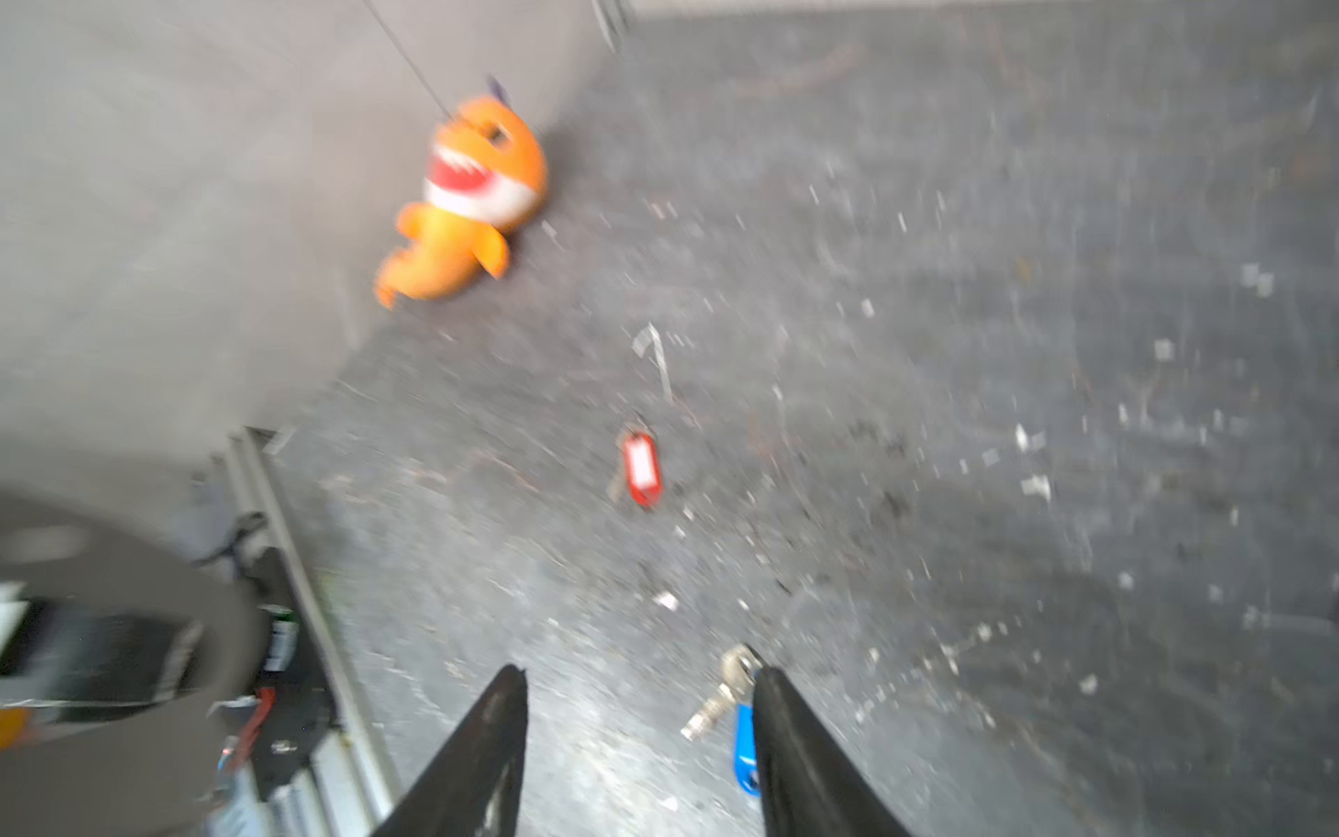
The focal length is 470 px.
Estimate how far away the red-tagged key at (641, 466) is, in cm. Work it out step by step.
True size ~ 5.1 cm
Opposite edges: (635, 432), (649, 507)
Apparent size = sqrt((649 - 635)**2 + (507 - 432)**2) = 76 px
Distance from the camera = focal length * true size / apparent size = 470 * 5.1 / 76 = 31.5 cm
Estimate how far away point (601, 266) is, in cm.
43.7
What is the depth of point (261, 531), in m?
0.470
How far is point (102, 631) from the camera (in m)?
0.276
